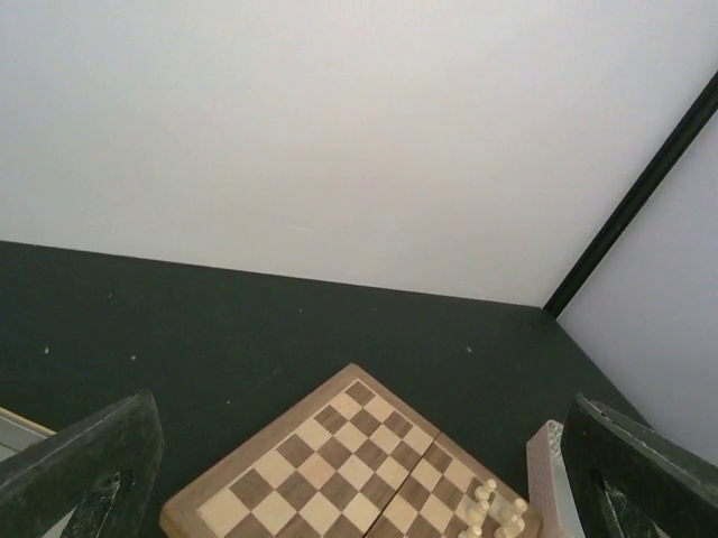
How far do I shift left or right to line up with the chessboard at pixel (x=350, y=465)?
=> Relative to the jaws, the side-to-side position of the chessboard at pixel (x=350, y=465) is 15 millimeters left.
How far forward is the chessboard at pixel (x=350, y=465), measured from the fingertips along where the gripper points?
=> The forward offset of the chessboard at pixel (x=350, y=465) from the gripper's fingertips along the approach axis is 255 millimeters.
gripper cam: up or down to line up with the chessboard at pixel (x=350, y=465)?
=> To be aimed dead at the chessboard at pixel (x=350, y=465), I should move in my camera view down.
